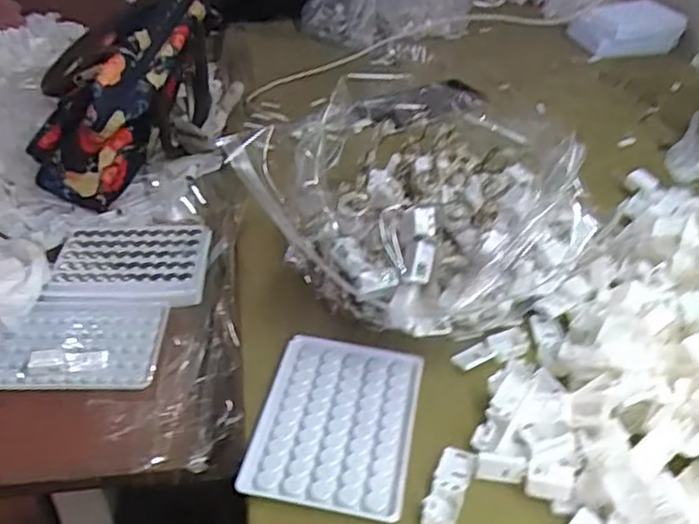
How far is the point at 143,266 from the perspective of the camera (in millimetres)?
580

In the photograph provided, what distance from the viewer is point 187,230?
61.7 cm

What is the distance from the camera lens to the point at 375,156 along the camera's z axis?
510 mm

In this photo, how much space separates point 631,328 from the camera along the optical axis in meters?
0.44

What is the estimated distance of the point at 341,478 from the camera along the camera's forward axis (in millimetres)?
398

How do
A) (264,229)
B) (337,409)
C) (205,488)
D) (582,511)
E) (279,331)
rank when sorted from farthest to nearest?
1. (205,488)
2. (264,229)
3. (279,331)
4. (337,409)
5. (582,511)

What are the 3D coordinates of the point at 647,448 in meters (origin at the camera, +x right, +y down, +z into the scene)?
(0.166, 0.104, 0.379)

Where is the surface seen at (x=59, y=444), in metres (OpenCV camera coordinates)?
(-0.195, 0.123, 0.459)

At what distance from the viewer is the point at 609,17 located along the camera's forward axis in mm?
924

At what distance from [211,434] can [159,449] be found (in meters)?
0.04

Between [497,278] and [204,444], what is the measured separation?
228 mm

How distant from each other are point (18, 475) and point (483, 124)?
0.39m

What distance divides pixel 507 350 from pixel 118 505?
45.8 centimetres

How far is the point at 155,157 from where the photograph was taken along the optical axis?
711 millimetres

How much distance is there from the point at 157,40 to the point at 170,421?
0.35 meters

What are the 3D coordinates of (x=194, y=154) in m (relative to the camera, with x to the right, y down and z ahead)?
(-0.159, -0.111, 0.701)

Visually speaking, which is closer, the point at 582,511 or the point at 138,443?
the point at 582,511

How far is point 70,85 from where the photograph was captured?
61.0cm

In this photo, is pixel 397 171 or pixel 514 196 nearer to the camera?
pixel 514 196

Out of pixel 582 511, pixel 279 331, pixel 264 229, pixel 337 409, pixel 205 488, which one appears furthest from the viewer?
pixel 205 488

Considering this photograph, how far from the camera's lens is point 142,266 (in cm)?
58.0

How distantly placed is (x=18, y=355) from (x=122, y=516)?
0.27 m

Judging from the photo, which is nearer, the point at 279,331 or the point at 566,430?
the point at 566,430
